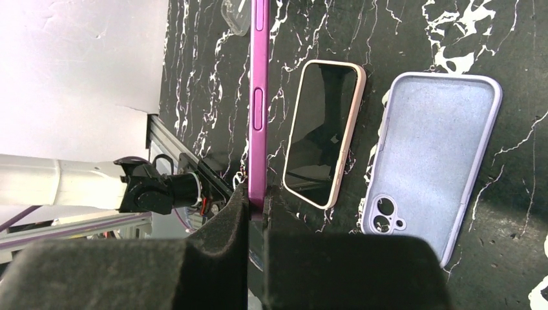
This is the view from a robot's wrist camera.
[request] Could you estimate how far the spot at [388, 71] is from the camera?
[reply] about 0.248 m
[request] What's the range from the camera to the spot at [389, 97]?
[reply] about 0.244 m
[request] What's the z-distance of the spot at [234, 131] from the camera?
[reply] about 0.438 m
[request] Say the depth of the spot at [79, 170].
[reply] about 0.391 m
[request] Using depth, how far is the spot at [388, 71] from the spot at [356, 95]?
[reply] about 0.033 m
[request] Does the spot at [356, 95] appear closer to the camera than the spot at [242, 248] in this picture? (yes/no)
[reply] no
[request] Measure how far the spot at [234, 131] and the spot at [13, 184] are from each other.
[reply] about 0.287 m
